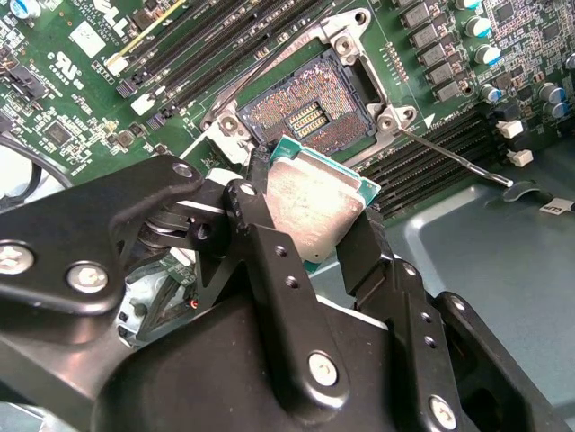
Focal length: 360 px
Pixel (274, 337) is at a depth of three inches.
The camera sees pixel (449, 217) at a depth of nine inches.
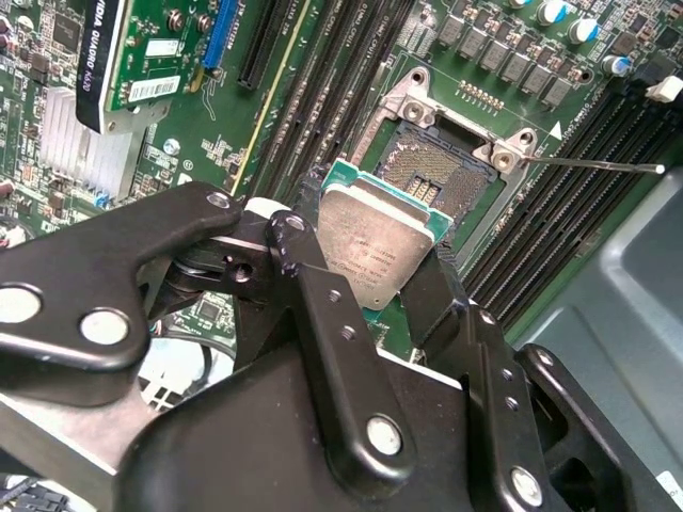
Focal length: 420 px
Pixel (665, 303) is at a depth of six inches.
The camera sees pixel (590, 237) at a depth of eight inches.
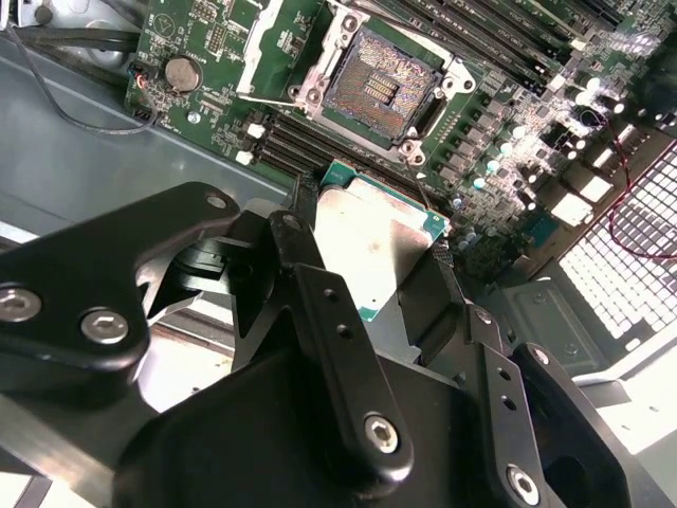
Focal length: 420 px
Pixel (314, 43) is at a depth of ten inches.
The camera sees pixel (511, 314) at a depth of eleven inches.
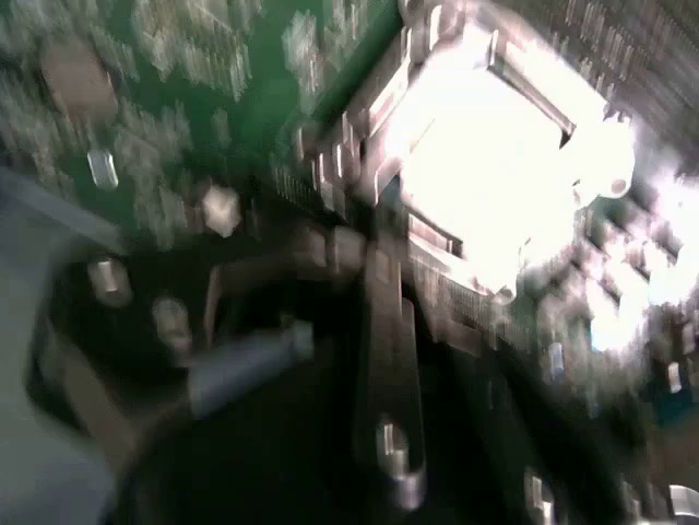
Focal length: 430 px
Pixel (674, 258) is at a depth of seven inches.
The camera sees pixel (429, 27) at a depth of five inches.
